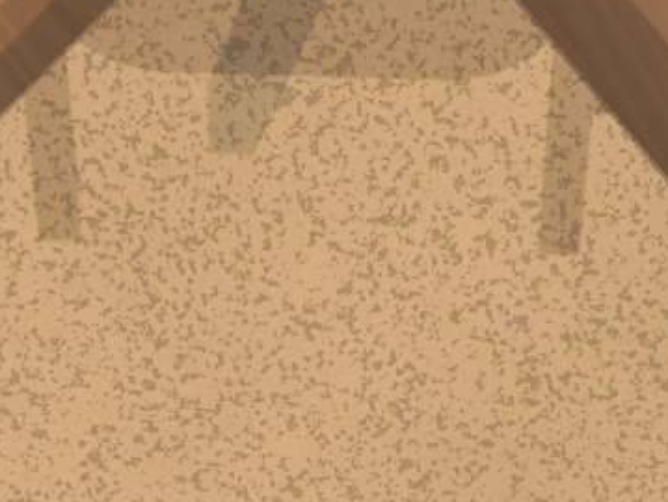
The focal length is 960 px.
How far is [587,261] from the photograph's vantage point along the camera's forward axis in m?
0.162

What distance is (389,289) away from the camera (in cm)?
16.5

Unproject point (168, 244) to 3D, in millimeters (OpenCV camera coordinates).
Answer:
(-28, -1, 165)

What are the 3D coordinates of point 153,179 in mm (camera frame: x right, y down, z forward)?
(-30, -12, 164)

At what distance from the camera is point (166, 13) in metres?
0.160

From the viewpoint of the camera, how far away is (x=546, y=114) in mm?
159

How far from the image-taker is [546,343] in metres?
0.165

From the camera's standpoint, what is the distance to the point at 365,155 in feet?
0.530

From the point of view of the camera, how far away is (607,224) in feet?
0.528

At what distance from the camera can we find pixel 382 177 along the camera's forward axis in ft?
0.531
